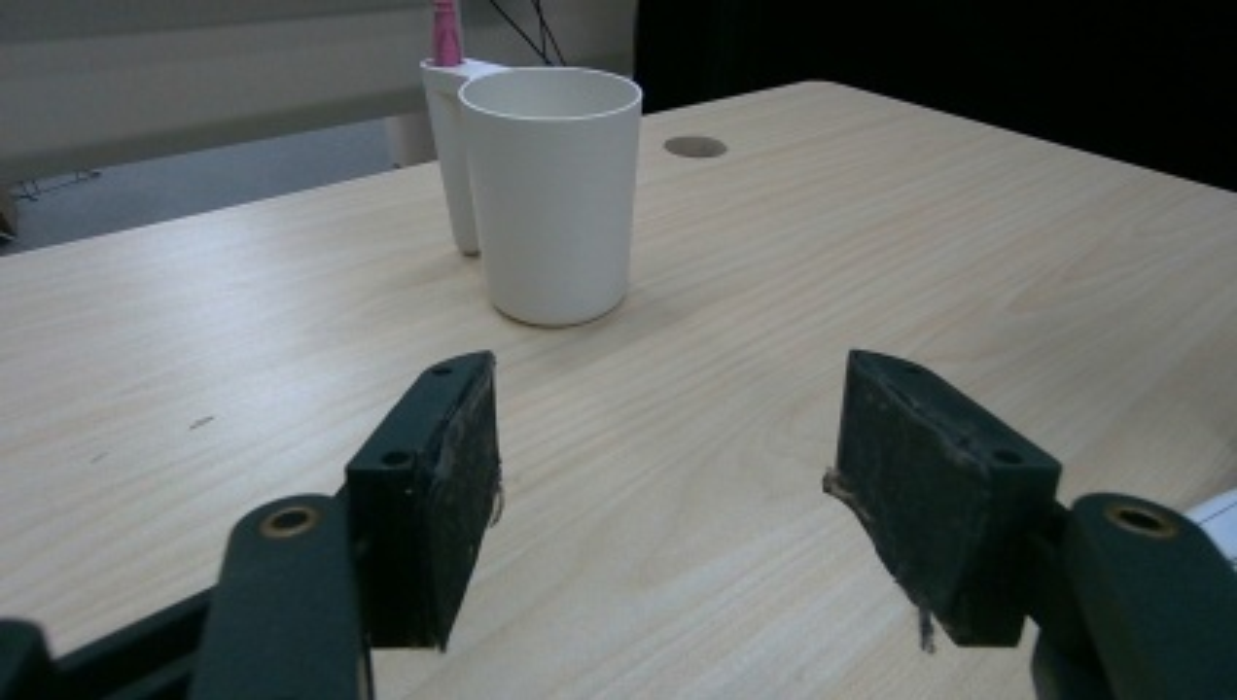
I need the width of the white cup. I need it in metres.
0.067
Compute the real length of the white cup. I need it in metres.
0.117
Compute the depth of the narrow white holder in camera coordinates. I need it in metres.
0.303
